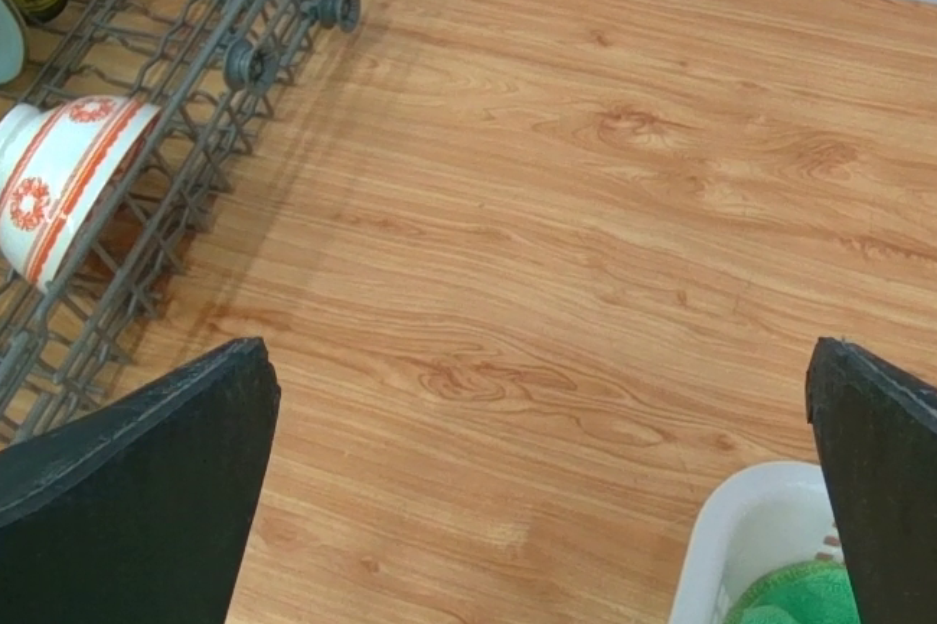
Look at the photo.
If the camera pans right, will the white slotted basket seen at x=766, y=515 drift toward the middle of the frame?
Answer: Yes
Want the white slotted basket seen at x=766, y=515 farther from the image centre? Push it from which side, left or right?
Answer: Left
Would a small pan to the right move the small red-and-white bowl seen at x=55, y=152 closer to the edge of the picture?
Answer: Yes
